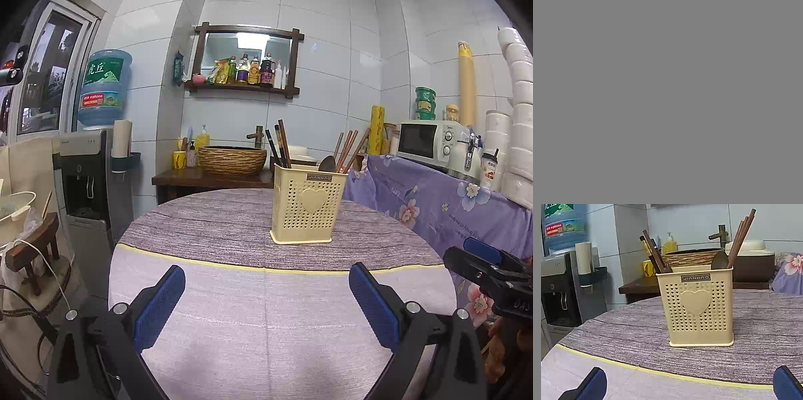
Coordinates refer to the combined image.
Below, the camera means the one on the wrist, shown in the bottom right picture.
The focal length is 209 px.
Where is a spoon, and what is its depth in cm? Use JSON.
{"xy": [719, 260], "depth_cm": 39.9}
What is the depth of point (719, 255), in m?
0.396
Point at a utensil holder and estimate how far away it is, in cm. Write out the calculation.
Position in the image: (697, 309)
Edges: (663, 306), (732, 305)
Size in pixels = √((732 − 663)² + (306 − 305)²) = 69 px
Actual size ≈ 12.9 cm
Distance from the camera = focal length × actual size / size in pixels = 209 × 12.9 / 69 = 39.1 cm
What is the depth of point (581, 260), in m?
0.944
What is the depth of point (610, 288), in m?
1.202
